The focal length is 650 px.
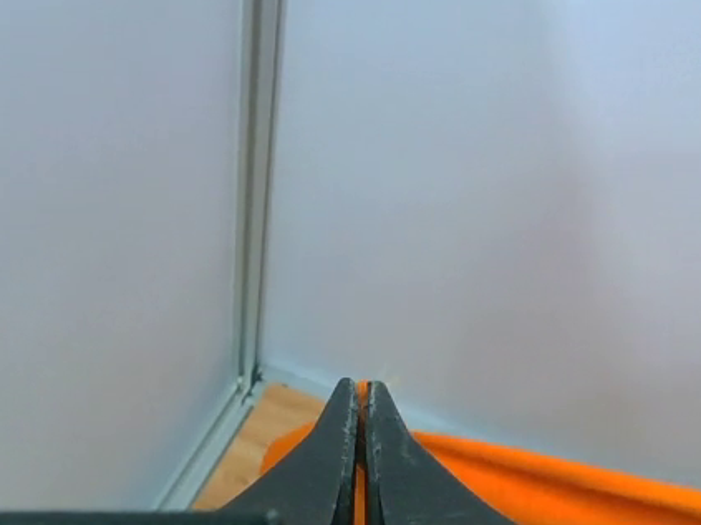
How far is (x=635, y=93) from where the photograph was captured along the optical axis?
539 mm

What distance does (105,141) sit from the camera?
0.46 meters

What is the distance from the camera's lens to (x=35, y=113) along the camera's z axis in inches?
15.23

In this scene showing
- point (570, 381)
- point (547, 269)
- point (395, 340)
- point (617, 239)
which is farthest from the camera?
point (395, 340)

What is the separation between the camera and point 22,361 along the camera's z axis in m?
0.44

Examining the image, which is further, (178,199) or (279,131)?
(279,131)

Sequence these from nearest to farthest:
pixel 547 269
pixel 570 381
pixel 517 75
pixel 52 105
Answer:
pixel 52 105
pixel 517 75
pixel 547 269
pixel 570 381

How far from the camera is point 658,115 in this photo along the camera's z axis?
54.2 centimetres

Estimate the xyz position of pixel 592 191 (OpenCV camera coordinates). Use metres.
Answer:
(0.223, -0.065, 0.596)

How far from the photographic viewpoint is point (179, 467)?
30.31 inches

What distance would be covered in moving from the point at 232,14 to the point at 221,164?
13.8 cm

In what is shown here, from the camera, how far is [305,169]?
2.272ft

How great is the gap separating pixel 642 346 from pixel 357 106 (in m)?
0.38

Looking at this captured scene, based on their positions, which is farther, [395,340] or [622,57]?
[395,340]

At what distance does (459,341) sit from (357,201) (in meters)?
0.21

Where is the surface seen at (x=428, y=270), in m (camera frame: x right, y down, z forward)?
(0.085, 0.009, 0.709)

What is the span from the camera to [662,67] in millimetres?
522

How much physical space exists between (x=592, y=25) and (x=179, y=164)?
1.174ft

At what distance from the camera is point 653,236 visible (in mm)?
598

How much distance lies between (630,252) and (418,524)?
0.60 m

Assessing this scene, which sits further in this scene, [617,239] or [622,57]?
[617,239]

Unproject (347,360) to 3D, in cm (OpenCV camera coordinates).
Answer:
(-0.4, 12.6, 83.0)

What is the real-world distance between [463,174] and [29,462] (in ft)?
1.48
